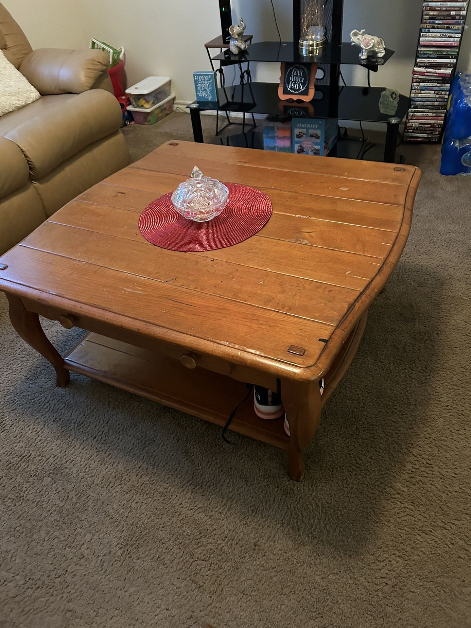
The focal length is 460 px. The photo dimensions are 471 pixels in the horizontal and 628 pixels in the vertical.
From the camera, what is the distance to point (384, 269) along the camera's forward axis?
3.57 ft

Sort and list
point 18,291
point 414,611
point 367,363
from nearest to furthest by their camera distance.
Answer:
point 414,611 → point 18,291 → point 367,363

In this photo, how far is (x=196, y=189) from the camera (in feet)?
4.32

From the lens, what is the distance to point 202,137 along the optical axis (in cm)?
253

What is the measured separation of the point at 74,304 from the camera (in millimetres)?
1100

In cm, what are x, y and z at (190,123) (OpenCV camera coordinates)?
(-30, -127, 308)

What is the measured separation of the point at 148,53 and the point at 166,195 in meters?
2.20

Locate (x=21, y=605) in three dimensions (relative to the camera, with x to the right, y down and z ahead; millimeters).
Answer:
(-476, 650, 1031)

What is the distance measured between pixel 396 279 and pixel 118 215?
104 cm

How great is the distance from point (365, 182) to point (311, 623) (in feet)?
3.77

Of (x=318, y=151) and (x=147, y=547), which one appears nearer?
(x=147, y=547)

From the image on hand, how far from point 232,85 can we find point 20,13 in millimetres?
1389

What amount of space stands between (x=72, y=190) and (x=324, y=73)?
1444 mm

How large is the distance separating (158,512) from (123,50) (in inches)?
123

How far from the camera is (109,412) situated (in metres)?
1.41

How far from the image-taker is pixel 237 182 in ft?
4.88

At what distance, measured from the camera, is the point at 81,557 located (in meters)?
1.10

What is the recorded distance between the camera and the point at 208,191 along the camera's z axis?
51.9 inches

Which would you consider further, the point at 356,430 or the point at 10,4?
the point at 10,4

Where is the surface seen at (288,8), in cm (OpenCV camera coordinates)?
(29, -166, 251)

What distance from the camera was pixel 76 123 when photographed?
7.10 ft

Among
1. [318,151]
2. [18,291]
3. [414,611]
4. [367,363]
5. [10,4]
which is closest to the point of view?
[414,611]
